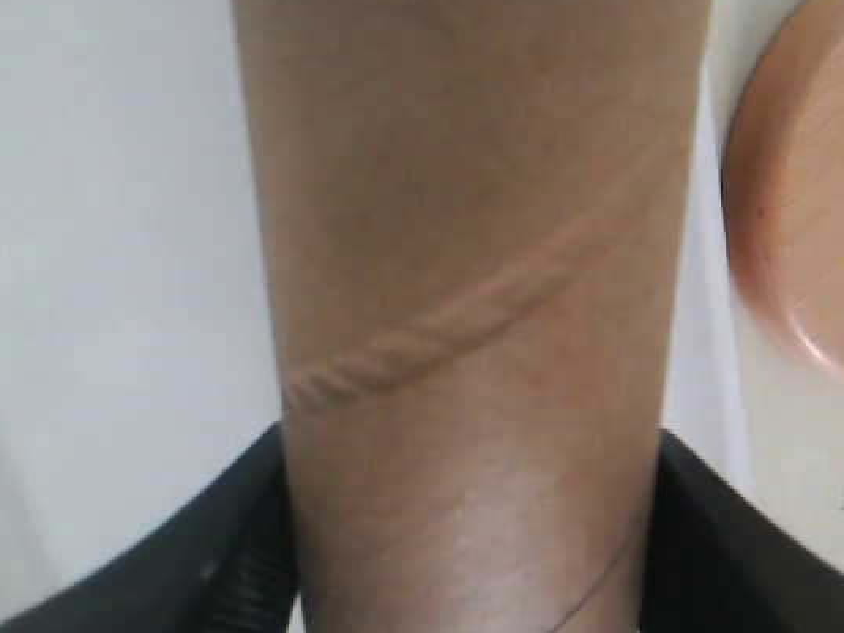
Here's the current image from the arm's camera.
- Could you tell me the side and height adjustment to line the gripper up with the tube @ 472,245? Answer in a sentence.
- Relative to where the gripper currently aims, the tube @ 472,245 lies 0.0 cm to the left and 4.8 cm up.
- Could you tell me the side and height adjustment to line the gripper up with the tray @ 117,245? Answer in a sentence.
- Relative to where the gripper currently aims, the tray @ 117,245 lies 8.1 cm to the left and 1.6 cm up.
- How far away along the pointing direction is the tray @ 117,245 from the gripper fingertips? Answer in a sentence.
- In the pointing direction, the distance still to close between the jaws and the tray @ 117,245 is 7.0 cm.
